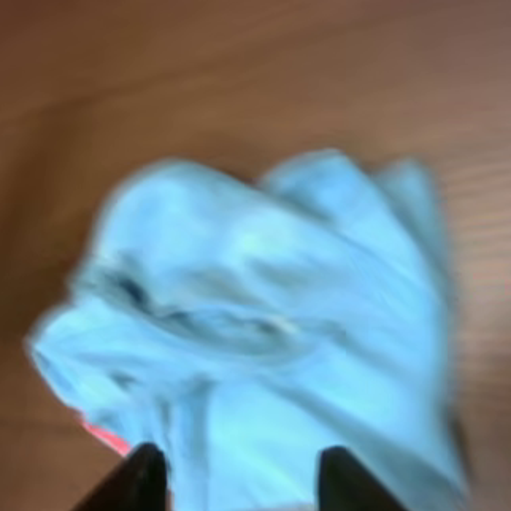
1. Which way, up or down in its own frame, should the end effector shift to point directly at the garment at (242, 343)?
down
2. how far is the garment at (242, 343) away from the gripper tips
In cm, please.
22.5 centimeters
